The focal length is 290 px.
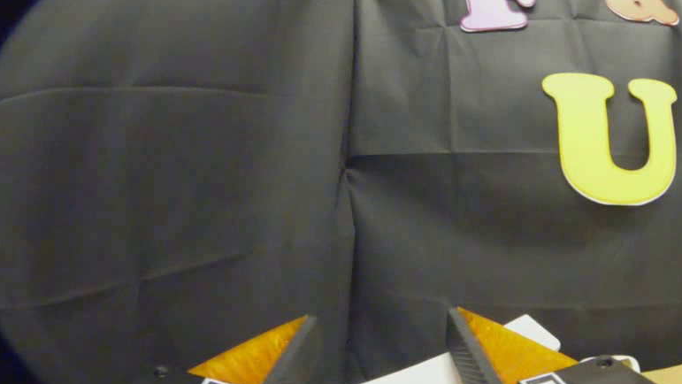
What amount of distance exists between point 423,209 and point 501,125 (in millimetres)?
307

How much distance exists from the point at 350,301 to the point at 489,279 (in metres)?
0.427

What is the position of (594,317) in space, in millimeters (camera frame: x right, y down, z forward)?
(593, 351, 404)

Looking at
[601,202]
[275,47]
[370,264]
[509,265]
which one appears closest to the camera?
[601,202]

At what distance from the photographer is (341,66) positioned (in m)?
0.781

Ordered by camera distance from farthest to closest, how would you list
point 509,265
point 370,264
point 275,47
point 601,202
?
point 370,264
point 275,47
point 509,265
point 601,202

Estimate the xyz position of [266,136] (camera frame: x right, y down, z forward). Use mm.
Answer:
(-176, -145, 633)

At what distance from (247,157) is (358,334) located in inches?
27.56

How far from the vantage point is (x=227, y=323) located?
537 mm

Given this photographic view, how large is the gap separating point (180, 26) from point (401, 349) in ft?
3.746

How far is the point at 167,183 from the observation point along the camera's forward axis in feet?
1.569

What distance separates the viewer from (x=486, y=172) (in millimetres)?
583

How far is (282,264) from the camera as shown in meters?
0.650

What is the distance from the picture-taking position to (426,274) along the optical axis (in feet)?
2.214

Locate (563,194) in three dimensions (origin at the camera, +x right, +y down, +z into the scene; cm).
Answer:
(47.4, 0.4, 47.1)

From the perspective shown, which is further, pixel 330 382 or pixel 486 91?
pixel 330 382

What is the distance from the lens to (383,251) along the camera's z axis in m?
0.750

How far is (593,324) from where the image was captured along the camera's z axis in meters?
0.402

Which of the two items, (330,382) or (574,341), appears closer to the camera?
(574,341)

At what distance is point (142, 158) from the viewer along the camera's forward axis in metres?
0.440

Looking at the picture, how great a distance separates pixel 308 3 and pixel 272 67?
32.0 centimetres

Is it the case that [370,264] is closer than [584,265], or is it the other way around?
[584,265]

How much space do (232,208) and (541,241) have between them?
0.686m
